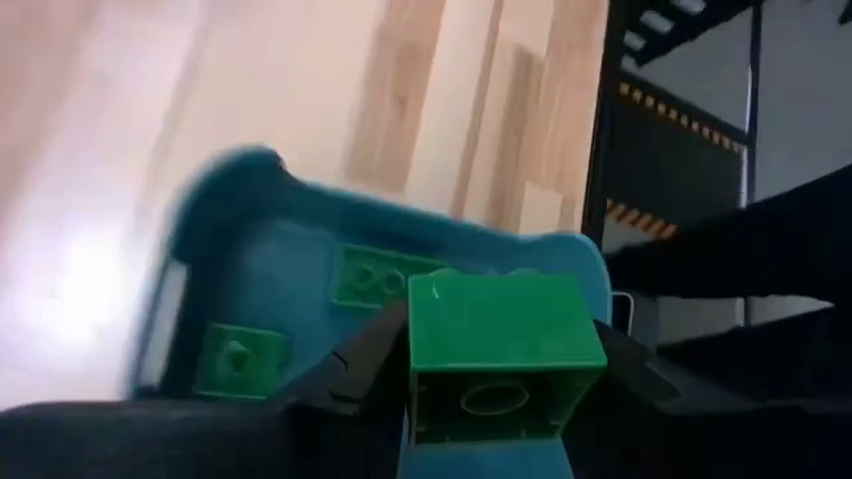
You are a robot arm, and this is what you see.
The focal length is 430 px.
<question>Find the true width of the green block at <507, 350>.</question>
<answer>33 mm</answer>
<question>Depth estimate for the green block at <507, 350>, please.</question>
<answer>70 mm</answer>
